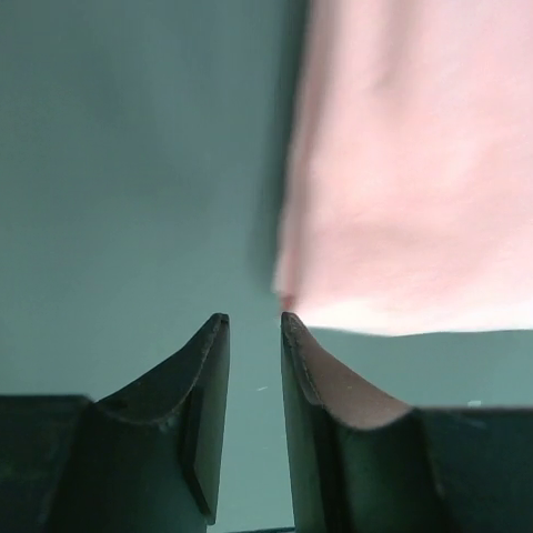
* **lateral correction for the cloth seen at <441, 211>:** right
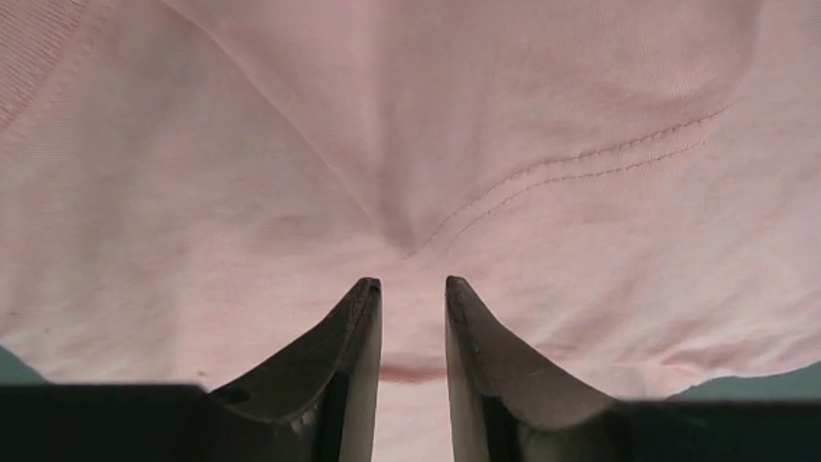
* **lateral correction for the cloth seen at <237, 93>:** left
